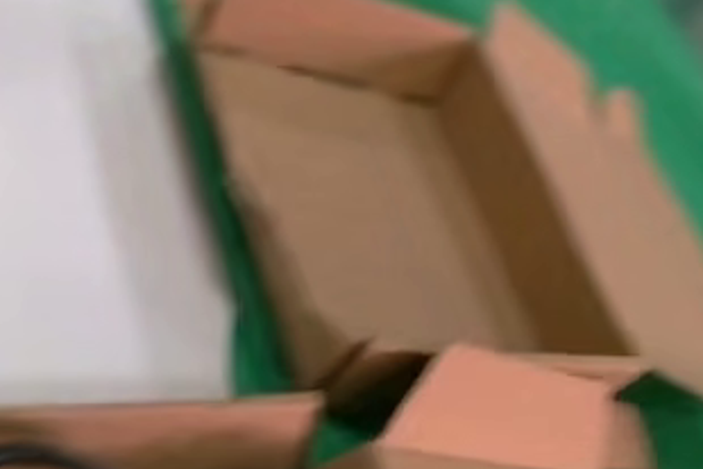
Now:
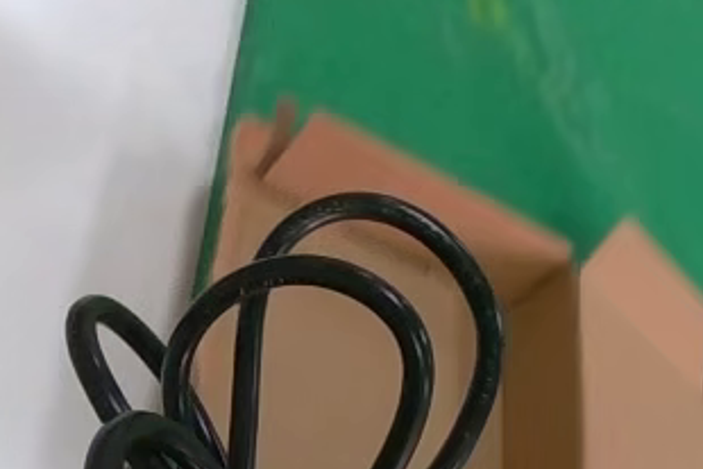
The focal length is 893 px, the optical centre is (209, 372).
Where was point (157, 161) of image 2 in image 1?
[109, 44]
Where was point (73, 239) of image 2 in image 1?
[71, 119]
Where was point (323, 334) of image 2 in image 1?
[303, 150]
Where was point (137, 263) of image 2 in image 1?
[131, 128]
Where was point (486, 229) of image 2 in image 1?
[400, 27]
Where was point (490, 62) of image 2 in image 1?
out of view
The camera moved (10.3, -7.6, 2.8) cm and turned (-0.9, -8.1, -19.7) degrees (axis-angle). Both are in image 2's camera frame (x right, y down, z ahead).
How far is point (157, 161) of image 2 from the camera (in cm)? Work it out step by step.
In image 1: (109, 44)
Lens distortion: small
Corrected for the turn = (109, 44) rotated by (0.9, 8.1, 19.7) degrees = (353, 34)
Shift in x = 353 - 157 = 196 px
Pixels from centre = 353 - 209 = 144 px
Depth = (focal length * move right - pixels from centre * move ahead) / shift = (893 * 10.3 - 144 * 2.8) / 196 = (9197.9 - 403.2) / 196 = 8794.7 / 196 = 44.9 cm
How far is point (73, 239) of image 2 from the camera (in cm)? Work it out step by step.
In image 1: (71, 119)
Lens distortion: small
Corrected for the turn = (71, 119) rotated by (0.9, 8.1, 19.7) degrees = (291, 95)
Shift in x = 291 - 73 = 218 px
Pixels from centre = 291 - 209 = 82 px
Depth = (focal length * move right - pixels from centre * move ahead) / shift = (893 * 10.3 - 82 * 2.8) / 218 = (9197.9 - 229.6) / 218 = 8968.3 / 218 = 41.1 cm
